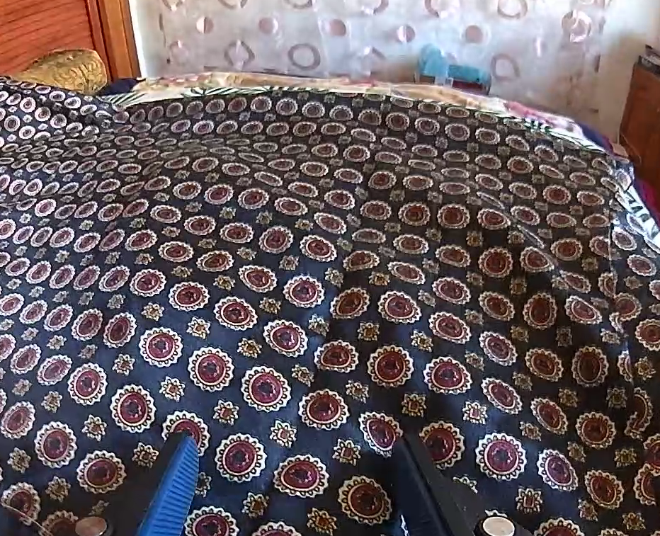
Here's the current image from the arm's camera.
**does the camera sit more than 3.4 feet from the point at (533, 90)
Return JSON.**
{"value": true}

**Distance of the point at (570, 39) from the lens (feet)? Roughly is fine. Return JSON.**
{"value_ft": 5}

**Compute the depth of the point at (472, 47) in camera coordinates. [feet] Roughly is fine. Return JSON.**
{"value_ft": 6}

